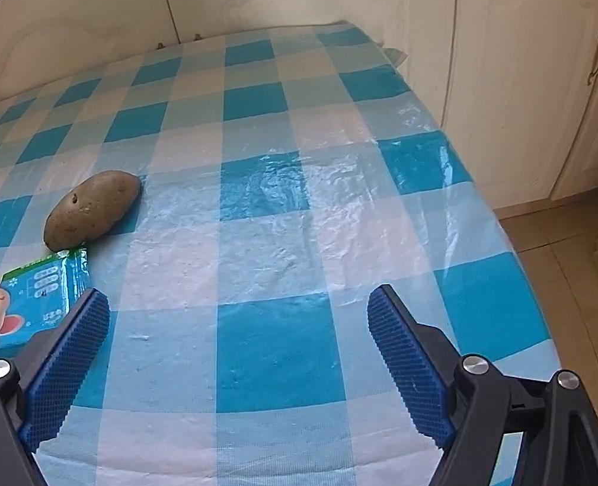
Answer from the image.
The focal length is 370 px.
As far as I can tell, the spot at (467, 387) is 73 mm from the camera.
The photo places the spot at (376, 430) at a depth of 137 mm.
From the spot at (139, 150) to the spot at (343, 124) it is 165 mm.
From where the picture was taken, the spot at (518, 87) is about 529 mm away.
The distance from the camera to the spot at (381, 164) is 237 mm.
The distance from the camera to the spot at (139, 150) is 269 mm.
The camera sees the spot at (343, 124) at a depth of 268 mm.
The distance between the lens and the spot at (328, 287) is 184 mm.
